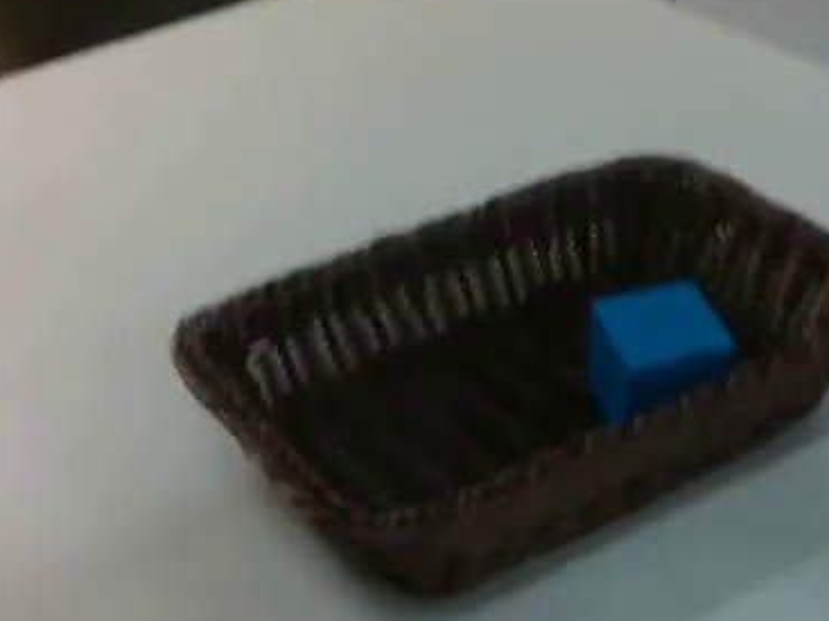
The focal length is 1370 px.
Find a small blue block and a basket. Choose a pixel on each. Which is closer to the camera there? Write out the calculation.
Small blue block: at (658, 339), depth ≈ 58.7 cm
Basket: at (400, 380), depth ≈ 66.1 cm
Compare the depths: 58.7 < 66.1
Closer: small blue block
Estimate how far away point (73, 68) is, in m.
0.953
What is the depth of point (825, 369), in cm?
58.5
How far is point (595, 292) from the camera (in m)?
0.713
